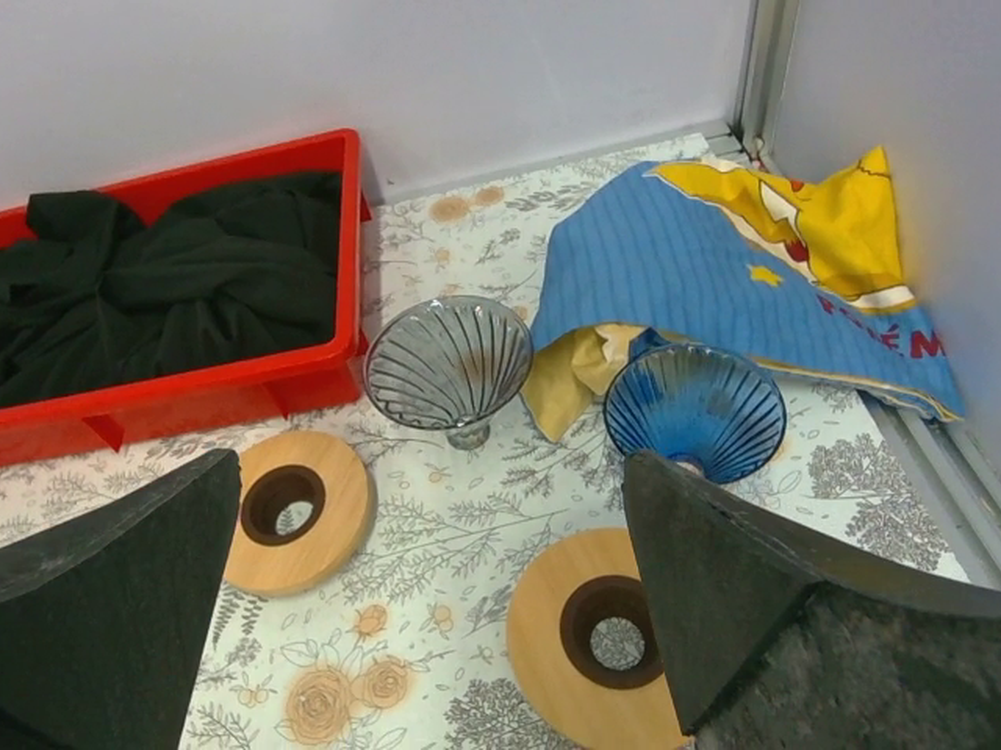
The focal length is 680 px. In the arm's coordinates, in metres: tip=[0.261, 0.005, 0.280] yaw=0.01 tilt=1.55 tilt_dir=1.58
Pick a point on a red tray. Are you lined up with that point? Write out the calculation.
Red tray: pixel (296, 375)
Spot straight below the gripper: (545, 721)
Error right in the picture ≈ -0.153 m
Error up in the picture ≈ 0.232 m
Picture right, in the arm's axes = (cos(yaw), sin(yaw)) = (cos(0.01), sin(0.01)) = (1.000, 0.010)
Picture up, in the arm's axes = (-sin(yaw), cos(yaw)) = (-0.010, 1.000)
Move = error right * picture right + error up * picture up = -0.153 * (1.000, 0.010) + 0.232 * (-0.010, 1.000) = (-0.155, 0.230) m
Target = tip + move = (0.261, 0.005) + (-0.155, 0.230) = (0.106, 0.235) m
Distance to move = sqrt((-0.155)^2 + 0.230^2) = 0.277 m
Lined up (within 0.02 m)? 0.277 >= 0.02, so no
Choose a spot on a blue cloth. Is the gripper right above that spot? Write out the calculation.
Blue cloth: pixel (649, 258)
Spot straight below the gripper: (545, 721)
Error right in the picture ≈ 0.104 m
Error up in the picture ≈ 0.271 m
Picture right, in the arm's axes = (cos(yaw), sin(yaw)) = (cos(0.01), sin(0.01)) = (1.000, 0.010)
Picture up, in the arm's axes = (-sin(yaw), cos(yaw)) = (-0.010, 1.000)
Move = error right * picture right + error up * picture up = 0.104 * (1.000, 0.010) + 0.271 * (-0.010, 1.000) = (0.101, 0.272) m
Target = tip + move = (0.261, 0.005) + (0.101, 0.272) = (0.362, 0.277) m
Distance to move = sqrt(0.101^2 + 0.272^2) = 0.290 m
Lined up (within 0.02 m)? 0.290 >= 0.02, so no
